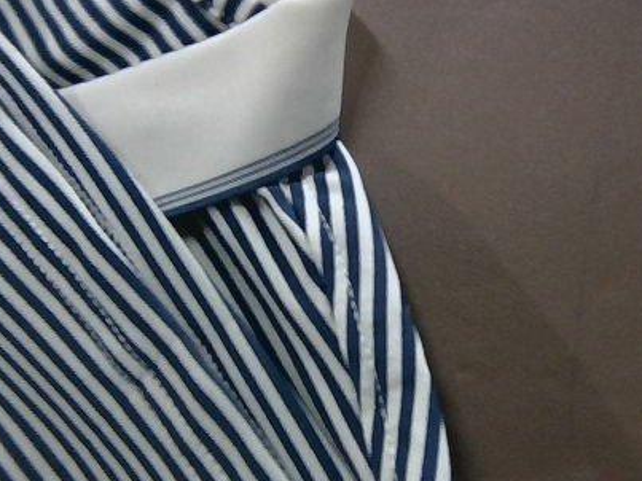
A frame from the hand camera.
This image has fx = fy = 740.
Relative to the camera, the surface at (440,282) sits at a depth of 7 inches.
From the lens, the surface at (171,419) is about 7 inches away.
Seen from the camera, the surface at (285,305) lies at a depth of 7 inches.
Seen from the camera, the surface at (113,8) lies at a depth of 8 inches.
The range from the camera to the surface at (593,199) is 7 inches.
